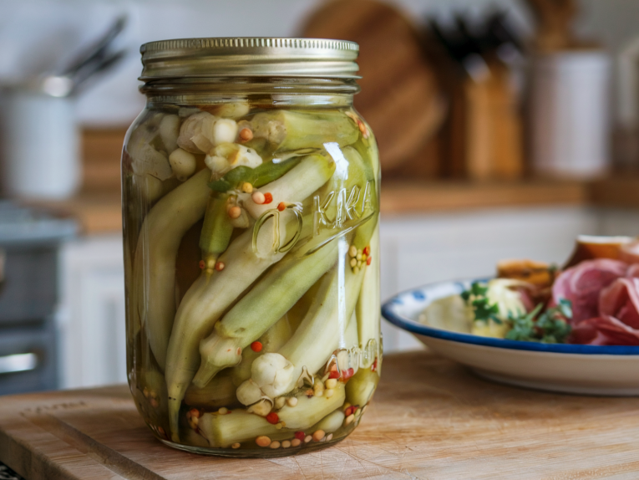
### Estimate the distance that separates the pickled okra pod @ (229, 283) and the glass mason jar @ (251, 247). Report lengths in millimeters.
17 mm

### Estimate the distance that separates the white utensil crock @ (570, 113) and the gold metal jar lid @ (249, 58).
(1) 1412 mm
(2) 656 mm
1

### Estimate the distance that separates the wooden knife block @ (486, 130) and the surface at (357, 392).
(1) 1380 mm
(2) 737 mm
1

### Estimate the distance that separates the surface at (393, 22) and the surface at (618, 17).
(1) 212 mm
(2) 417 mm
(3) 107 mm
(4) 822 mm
2

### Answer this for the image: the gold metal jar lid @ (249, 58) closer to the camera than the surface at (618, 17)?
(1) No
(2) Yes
2

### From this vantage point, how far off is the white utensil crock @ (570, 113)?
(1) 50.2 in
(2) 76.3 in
2

